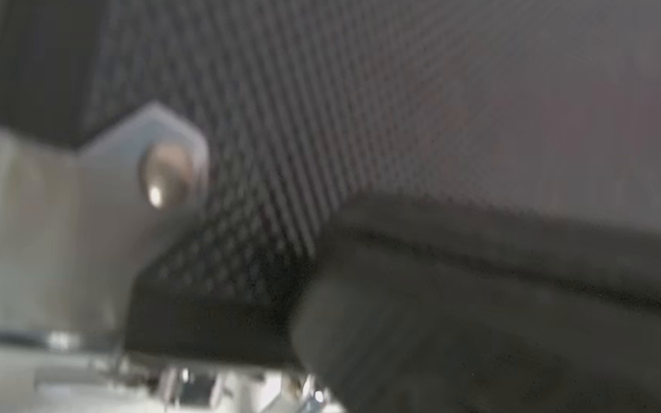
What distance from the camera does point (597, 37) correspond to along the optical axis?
0.555 ft

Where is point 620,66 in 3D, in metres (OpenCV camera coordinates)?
(0.081, -0.039, 0.188)

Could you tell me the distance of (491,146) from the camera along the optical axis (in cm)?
12.3

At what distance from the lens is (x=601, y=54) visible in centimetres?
17.4

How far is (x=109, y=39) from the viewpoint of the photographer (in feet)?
0.176

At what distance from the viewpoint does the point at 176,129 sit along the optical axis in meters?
0.060

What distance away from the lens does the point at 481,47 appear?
11.5 centimetres

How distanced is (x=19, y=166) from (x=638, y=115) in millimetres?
209

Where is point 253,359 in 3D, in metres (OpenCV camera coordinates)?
(-0.011, 0.021, 0.074)

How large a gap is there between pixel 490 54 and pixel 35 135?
3.68 inches

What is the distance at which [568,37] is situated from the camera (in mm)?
152

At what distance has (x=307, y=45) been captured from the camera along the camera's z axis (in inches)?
2.94

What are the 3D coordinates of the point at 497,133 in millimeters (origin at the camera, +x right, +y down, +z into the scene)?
(32, -14, 125)

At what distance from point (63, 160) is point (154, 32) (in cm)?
1.7

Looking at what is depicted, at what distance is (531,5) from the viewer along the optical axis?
132mm
